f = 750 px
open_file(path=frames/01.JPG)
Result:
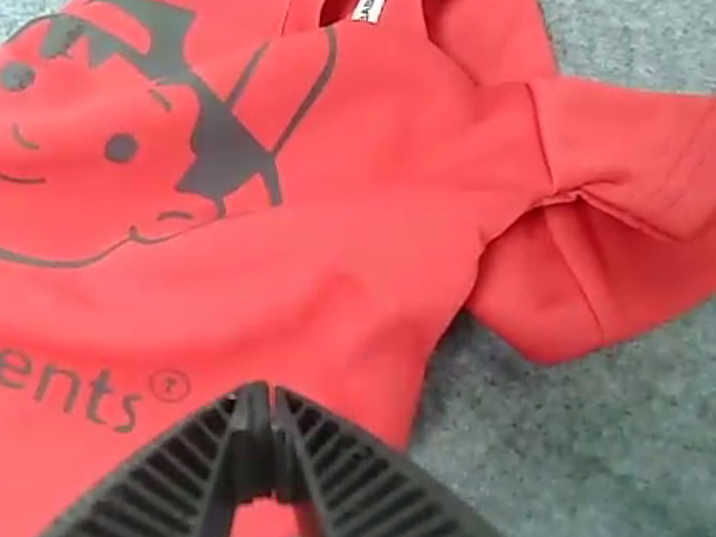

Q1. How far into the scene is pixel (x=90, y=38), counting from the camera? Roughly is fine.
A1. 212 millimeters

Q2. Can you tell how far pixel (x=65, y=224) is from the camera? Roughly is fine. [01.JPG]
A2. 199 millimeters

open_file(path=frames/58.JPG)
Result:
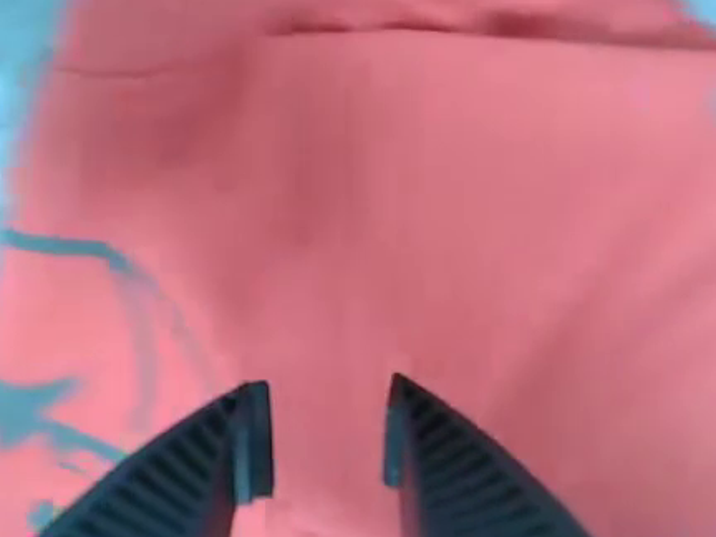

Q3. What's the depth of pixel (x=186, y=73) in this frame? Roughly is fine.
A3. 160 millimeters

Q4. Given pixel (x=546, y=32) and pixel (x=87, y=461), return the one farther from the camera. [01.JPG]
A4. pixel (x=546, y=32)

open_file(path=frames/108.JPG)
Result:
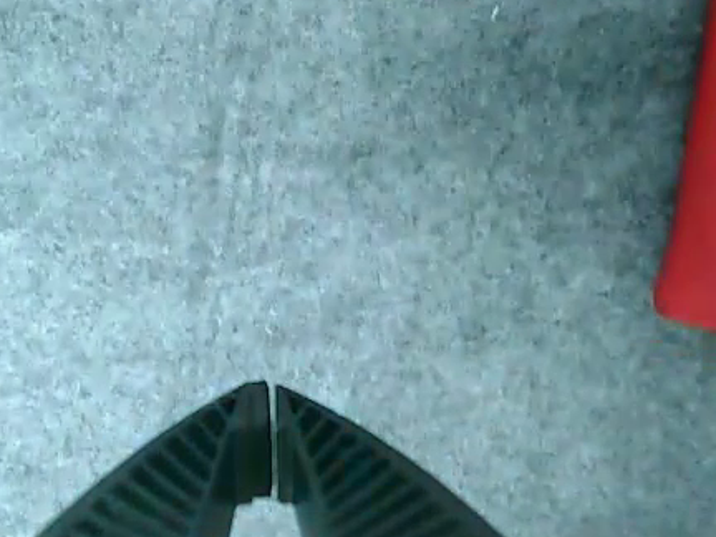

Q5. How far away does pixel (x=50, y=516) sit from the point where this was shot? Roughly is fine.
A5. 231 millimeters

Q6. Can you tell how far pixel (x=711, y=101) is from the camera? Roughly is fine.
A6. 196 millimeters

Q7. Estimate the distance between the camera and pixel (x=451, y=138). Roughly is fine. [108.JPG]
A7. 207 millimeters

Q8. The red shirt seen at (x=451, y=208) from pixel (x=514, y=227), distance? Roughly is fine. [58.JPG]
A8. 14 millimeters

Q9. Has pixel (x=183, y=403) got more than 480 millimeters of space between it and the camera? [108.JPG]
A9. no

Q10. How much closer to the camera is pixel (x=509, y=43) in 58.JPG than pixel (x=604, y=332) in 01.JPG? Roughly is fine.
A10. 50 millimeters

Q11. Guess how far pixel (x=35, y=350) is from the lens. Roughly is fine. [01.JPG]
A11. 194 millimeters

